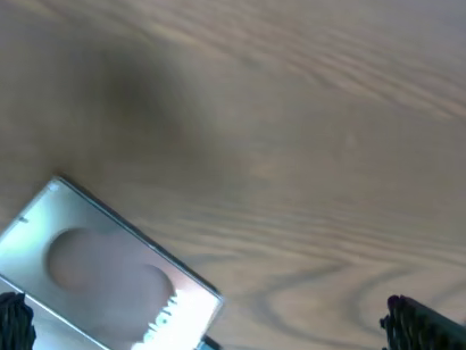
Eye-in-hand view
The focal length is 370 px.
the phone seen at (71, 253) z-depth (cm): 27.3
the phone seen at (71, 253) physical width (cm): 8.4
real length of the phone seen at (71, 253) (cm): 16.7
